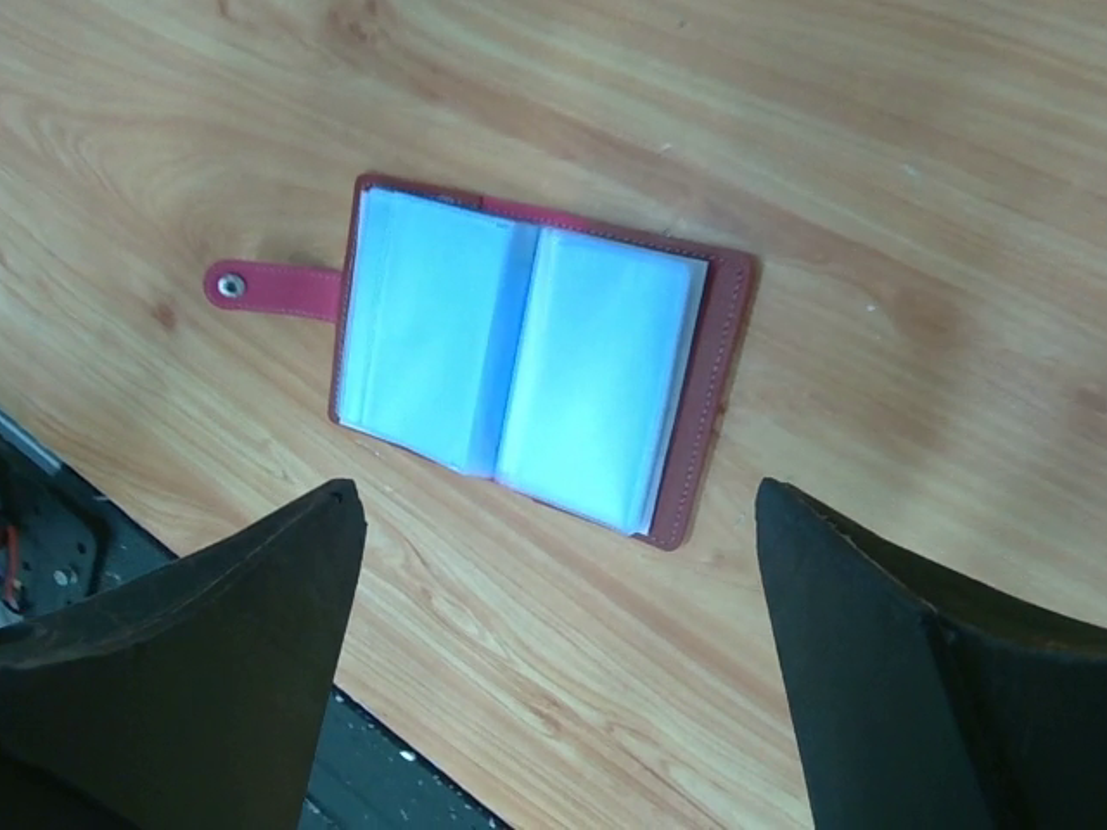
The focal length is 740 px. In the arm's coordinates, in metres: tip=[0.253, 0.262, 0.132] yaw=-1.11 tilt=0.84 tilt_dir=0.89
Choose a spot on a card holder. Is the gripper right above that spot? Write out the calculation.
Card holder: at (563, 367)
Going straight down, the gripper lands at: (683, 423)
Offset right in the picture ~ -0.043 m
Offset up in the picture ~ 0.018 m
Picture right, in the arm's axes = (cos(yaw), sin(yaw)) = (cos(-1.11), sin(-1.11)) = (0.445, -0.896)
Picture up, in the arm's axes = (-sin(yaw), cos(yaw)) = (0.896, 0.445)
Move = offset right * picture right + offset up * picture up = -0.043 * (0.445, -0.896) + 0.018 * (0.896, 0.445) = (-0.003, 0.047) m
Target = tip + move = (0.253, 0.262) + (-0.003, 0.047) = (0.250, 0.309) m
Length of the move = sqrt((-0.003)**2 + 0.047**2) = 0.047 m
Lined up (within 0.02 m)? 0.047 >= 0.02, so no
